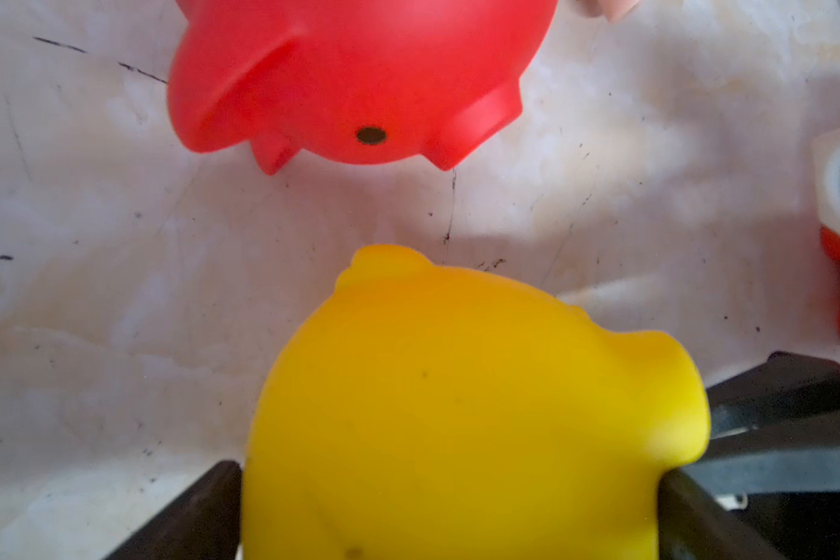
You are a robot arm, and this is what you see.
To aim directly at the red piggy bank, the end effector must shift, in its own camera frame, up.
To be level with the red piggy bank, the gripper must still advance 1.0 in.
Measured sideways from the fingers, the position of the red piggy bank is 0.5 in to the left.
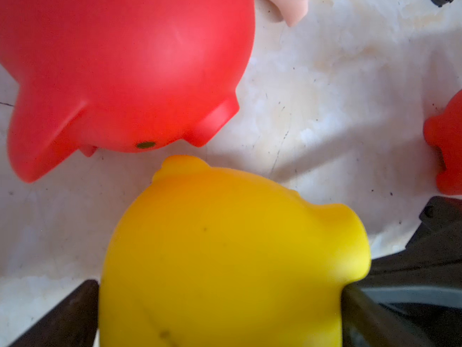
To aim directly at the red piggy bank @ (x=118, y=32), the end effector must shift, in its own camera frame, up.
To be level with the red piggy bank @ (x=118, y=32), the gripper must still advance 0.3 in.
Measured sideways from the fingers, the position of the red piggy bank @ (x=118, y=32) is 1.0 in to the left.
